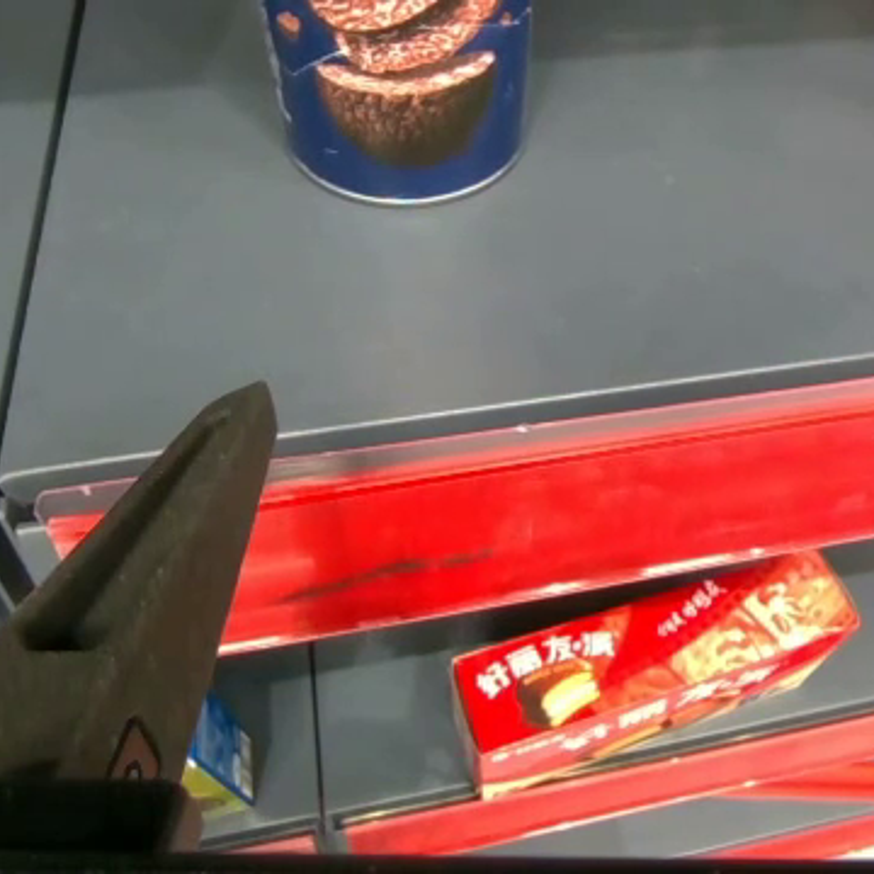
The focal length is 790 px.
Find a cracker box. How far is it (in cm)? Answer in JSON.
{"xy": [583, 688], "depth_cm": 43.0}
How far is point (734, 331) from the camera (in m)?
0.19
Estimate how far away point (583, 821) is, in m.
0.52
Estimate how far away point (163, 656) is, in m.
0.08
